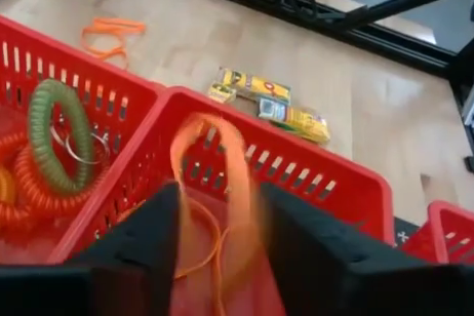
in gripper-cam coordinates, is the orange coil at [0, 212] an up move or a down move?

In the camera picture, the vertical way to aim at the orange coil at [0, 212] is down.

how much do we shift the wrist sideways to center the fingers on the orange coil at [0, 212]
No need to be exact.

Laterally, the orange coil at [0, 212] lies away from the gripper tips by 93 mm to the left.

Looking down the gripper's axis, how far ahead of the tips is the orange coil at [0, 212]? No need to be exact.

The axial distance from the jaws to the orange coil at [0, 212] is 27 mm.

